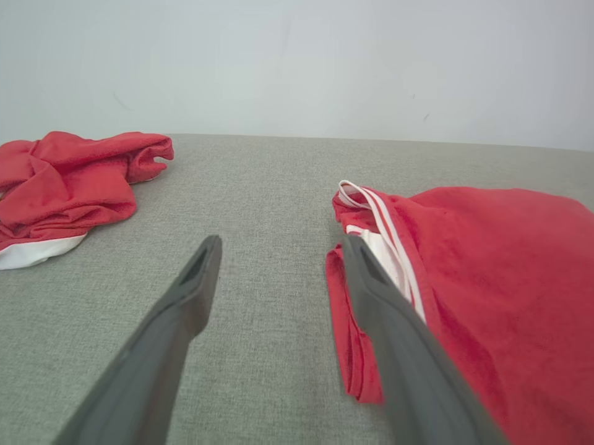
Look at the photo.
Prompt: The garment at (520, 291) is further than the spot at pixel (398, 392) by how much in cm? Number only.
Response: 10.9

Prompt: The spot at pixel (167, 27) and the spot at pixel (374, 296): which one is nearer to the camera?
Response: spot at pixel (374, 296)

Prompt: farther from camera: the spot at pixel (281, 330) or the spot at pixel (155, 405)?
Response: spot at pixel (281, 330)

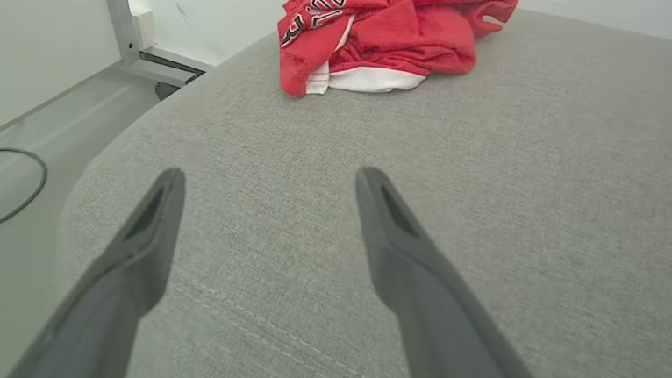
Prompt: The spot at pixel (371, 67) is further than the spot at pixel (84, 207) by how much in cm? Number only.
Response: 5.2

Prompt: The spot at pixel (659, 238) and the spot at pixel (334, 348): which one is nearer to the camera?
Response: spot at pixel (334, 348)

Prompt: farther from camera: the spot at pixel (572, 284) or the spot at pixel (129, 48)?
Response: spot at pixel (129, 48)

